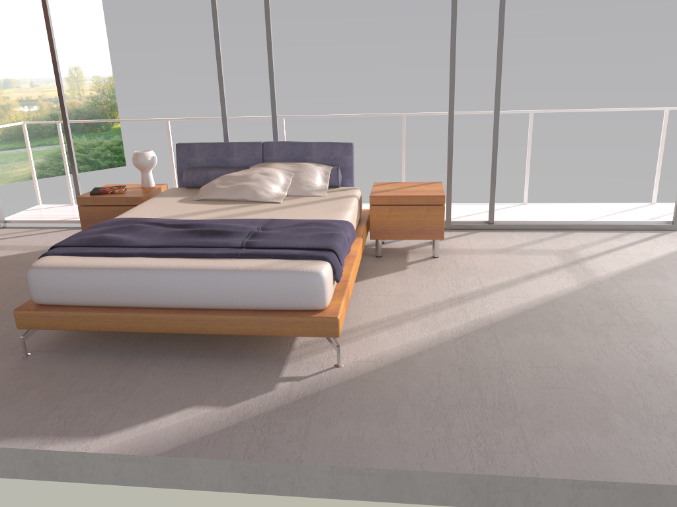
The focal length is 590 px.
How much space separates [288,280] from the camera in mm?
3258

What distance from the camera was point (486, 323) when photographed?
12.5 ft

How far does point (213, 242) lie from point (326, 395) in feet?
4.04

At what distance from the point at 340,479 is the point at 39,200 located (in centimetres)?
614

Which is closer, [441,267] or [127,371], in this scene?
[127,371]

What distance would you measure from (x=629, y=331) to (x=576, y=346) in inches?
17.2

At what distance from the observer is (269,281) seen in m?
3.27

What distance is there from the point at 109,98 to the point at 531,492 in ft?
80.2

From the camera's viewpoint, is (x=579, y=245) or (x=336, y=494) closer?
(x=336, y=494)

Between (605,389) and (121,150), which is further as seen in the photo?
(121,150)

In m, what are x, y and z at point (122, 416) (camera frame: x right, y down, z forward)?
(-1.08, 0.82, 2.93)

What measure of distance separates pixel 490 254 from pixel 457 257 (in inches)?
11.8

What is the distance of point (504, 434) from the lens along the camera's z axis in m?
2.70

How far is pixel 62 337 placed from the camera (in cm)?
383

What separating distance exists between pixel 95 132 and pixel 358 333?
893 inches

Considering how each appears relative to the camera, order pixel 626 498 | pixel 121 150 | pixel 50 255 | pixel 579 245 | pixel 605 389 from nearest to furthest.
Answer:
pixel 626 498
pixel 605 389
pixel 50 255
pixel 579 245
pixel 121 150

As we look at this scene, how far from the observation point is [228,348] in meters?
3.59

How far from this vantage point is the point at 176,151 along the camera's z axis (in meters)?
5.52

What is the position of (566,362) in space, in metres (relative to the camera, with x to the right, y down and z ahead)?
(1.29, 0.62, 3.30)

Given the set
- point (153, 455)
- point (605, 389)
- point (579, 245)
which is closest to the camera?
point (153, 455)

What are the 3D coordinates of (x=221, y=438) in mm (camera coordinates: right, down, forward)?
(-549, 865, 2743)

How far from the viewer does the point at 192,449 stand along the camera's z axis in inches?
105

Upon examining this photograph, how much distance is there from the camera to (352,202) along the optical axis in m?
4.72
